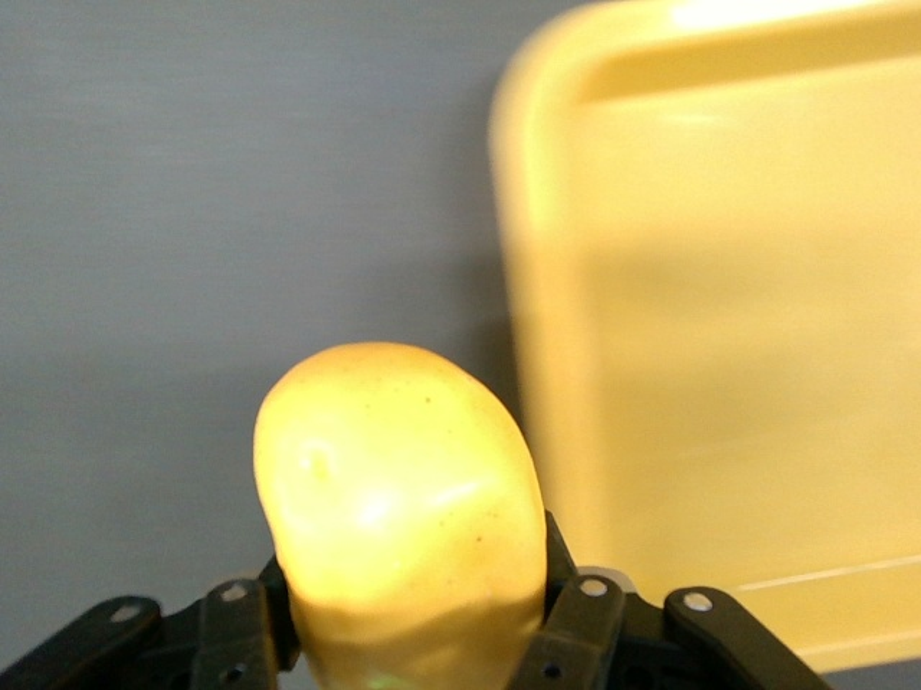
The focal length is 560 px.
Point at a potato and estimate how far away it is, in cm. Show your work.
Pixel: (397, 482)
Endpoints: (266, 516), (543, 516)
Apparent size = 543 - 266 = 277 px
True size ~ 5.8 cm
Depth = focal length * true size / apparent size = 560 * 5.8 / 277 = 11.7 cm
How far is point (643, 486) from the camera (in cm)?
22.0
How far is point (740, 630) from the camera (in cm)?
9.9
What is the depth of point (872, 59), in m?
0.188
